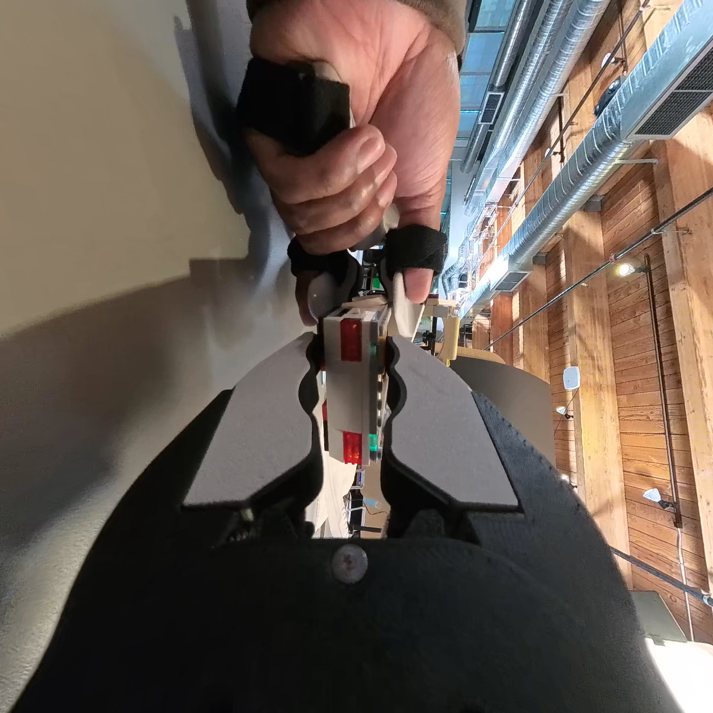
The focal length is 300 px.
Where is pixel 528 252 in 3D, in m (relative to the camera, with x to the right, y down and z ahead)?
(2.266, -1.374, 3.946)

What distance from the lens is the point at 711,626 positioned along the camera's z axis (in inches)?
84.51

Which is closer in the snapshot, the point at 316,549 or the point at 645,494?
the point at 316,549

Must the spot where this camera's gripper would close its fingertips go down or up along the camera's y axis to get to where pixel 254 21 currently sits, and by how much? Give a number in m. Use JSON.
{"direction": "up", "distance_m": 0.110}

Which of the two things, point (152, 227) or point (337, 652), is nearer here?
point (337, 652)

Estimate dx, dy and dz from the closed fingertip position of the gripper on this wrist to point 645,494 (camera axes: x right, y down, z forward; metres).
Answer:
(2.491, 1.200, 2.432)

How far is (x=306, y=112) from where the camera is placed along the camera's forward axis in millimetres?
107

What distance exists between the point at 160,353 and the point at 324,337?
0.06 meters

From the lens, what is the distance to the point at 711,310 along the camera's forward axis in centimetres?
213.0

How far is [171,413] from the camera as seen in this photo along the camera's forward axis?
0.365ft

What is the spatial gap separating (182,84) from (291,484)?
13.7 cm

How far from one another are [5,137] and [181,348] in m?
0.07

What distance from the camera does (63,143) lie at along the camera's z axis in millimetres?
69

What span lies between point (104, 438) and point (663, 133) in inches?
138.67

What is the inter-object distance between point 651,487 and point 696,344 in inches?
58.12

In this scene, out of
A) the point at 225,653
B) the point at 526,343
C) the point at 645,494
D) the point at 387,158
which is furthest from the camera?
the point at 526,343

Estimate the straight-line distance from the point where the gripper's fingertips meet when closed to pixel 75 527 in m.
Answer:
0.11

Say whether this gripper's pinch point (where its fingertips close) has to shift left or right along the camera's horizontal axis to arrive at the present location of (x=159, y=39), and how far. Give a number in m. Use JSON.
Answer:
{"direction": "left", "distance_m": 0.060}

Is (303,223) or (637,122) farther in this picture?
(637,122)

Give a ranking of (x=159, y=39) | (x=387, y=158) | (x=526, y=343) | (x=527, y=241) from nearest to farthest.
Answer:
(x=159, y=39) → (x=387, y=158) → (x=527, y=241) → (x=526, y=343)

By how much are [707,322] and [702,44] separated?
1.66m

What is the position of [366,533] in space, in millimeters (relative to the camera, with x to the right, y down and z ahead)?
(55, 994, 1684)

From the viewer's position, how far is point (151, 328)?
0.10m

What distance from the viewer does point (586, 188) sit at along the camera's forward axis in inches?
112.63

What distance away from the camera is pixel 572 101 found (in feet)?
13.40

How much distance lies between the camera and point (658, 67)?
1967 millimetres

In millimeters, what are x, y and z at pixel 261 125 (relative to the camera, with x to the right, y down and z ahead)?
(-37, -90, 116)
